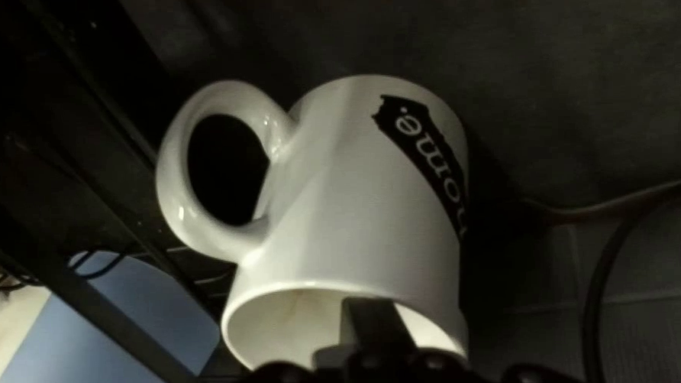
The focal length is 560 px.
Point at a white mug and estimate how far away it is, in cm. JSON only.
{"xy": [353, 232], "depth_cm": 17.4}
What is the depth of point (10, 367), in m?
0.26
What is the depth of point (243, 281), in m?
0.18
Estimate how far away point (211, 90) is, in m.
0.21
